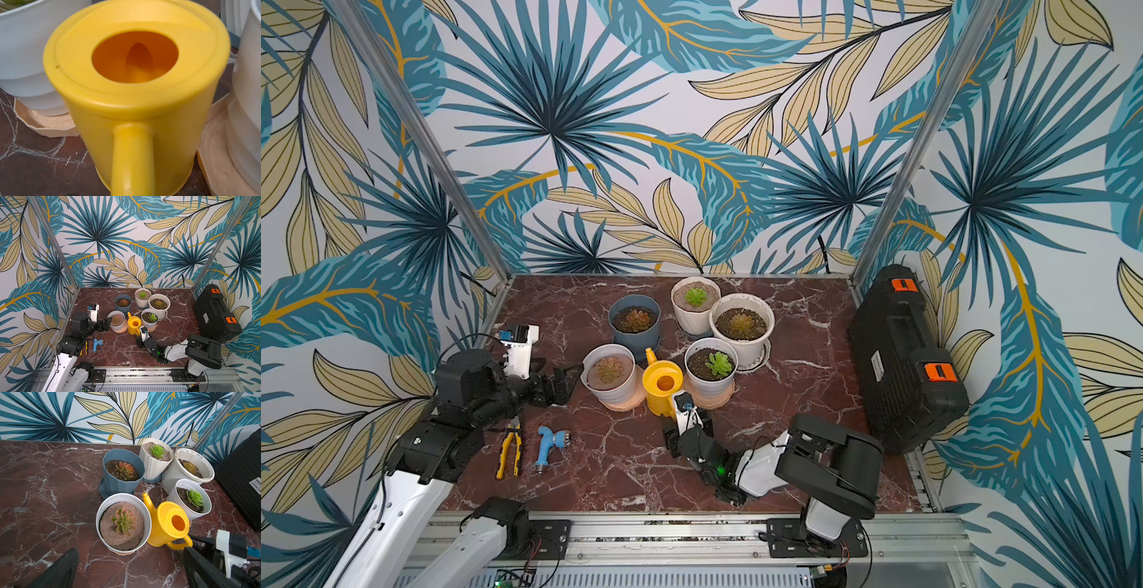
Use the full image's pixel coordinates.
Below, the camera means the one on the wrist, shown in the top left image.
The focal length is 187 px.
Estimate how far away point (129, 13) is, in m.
0.109
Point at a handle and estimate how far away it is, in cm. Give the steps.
Pixel: (131, 190)
Edge pixels: (110, 194), (155, 192)
Size in the image = √((155 − 110)² + (194 − 192)²) = 45 px
True size ≈ 1.5 cm
Depth = focal length × true size / size in the image = 187 × 1.5 / 45 = 6.2 cm
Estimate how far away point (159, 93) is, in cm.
6.9
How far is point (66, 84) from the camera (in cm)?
7.7
